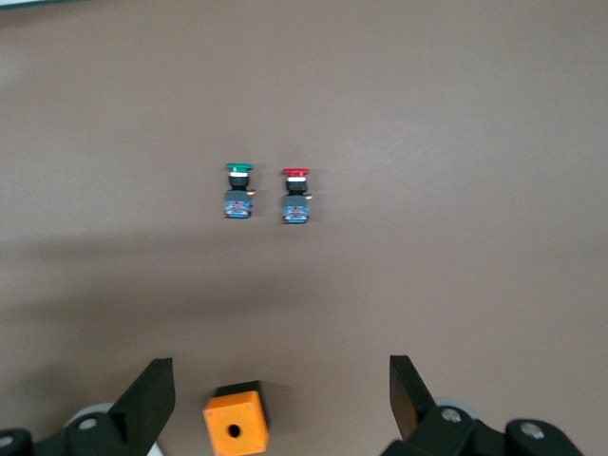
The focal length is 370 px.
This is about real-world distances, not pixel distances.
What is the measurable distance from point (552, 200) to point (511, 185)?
0.063 m

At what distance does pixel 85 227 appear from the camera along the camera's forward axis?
575 millimetres

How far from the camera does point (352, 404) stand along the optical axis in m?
0.581

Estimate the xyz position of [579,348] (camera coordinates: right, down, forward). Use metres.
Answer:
(0.409, 0.178, 0.546)

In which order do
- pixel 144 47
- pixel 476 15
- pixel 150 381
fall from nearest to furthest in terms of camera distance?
pixel 150 381 < pixel 476 15 < pixel 144 47

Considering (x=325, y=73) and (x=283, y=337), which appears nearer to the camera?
(x=325, y=73)

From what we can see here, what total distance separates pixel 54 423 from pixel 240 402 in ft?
1.151

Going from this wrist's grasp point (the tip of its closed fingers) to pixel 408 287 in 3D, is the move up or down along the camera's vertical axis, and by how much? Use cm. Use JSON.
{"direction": "down", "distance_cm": 2.7}

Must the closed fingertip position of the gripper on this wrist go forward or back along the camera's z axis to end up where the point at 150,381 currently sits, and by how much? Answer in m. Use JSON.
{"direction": "back", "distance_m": 0.034}

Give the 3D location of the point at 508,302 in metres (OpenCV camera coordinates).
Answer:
(0.303, 0.109, 0.546)

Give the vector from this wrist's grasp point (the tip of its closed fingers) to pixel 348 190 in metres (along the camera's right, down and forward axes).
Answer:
(0.072, -0.117, 0.378)

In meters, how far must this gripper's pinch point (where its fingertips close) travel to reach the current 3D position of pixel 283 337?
0.426

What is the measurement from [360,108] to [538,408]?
0.530 metres

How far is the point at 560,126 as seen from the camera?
0.512 metres

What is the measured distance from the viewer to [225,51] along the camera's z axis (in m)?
0.529

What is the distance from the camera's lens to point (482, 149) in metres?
0.523

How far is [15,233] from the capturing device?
582mm

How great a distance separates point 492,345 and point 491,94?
0.369 m

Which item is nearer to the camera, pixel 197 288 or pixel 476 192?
pixel 476 192

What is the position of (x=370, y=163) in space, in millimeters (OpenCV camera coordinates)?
(93, -96, 536)

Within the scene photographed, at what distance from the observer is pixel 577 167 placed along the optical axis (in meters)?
0.517

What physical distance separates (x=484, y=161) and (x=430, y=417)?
0.497m

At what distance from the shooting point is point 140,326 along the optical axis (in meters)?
0.588

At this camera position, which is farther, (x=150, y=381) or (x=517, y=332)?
(x=517, y=332)

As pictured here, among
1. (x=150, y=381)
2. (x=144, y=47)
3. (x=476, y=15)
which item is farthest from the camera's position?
(x=144, y=47)

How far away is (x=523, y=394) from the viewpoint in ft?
1.838

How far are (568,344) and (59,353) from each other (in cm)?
80.5
